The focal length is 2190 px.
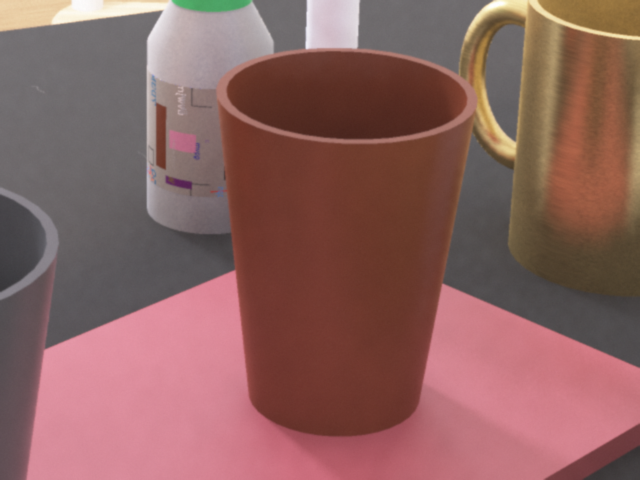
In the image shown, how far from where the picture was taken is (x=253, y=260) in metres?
0.644

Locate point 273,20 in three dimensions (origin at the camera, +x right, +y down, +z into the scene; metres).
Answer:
(-0.022, -0.103, 1.027)

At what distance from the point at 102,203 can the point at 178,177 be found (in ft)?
0.142

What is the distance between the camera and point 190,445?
655 mm

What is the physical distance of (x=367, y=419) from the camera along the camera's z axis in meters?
0.662

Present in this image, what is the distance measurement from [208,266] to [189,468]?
0.154 m

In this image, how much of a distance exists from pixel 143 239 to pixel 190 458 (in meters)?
0.171

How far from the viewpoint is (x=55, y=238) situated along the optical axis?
1.819ft

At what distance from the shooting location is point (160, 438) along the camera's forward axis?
2.160ft

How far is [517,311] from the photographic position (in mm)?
762

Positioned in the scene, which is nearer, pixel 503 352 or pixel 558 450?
pixel 558 450

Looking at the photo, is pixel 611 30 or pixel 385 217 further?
pixel 611 30

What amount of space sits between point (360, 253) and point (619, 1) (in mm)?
224

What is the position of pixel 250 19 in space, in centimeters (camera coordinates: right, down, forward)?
(-2.5, -8.0, 79.0)

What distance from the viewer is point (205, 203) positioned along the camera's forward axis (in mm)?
805

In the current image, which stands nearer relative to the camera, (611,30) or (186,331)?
(186,331)

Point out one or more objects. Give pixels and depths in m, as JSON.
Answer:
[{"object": "mug", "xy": [569, 138], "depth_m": 0.759}]

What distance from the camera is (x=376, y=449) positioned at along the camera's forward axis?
0.657 metres
